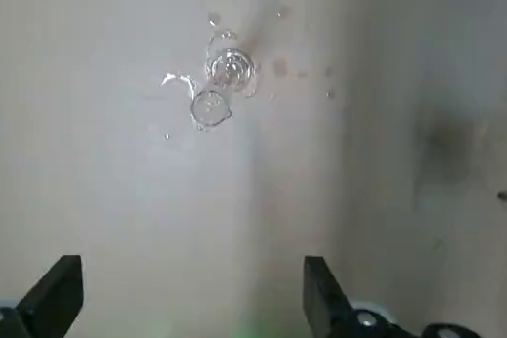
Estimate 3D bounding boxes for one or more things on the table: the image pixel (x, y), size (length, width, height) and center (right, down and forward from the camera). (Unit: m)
clear glass: [230, 70]; [0.092, 0.072, 0.238]; [-0.034, -0.101, 0.412] m

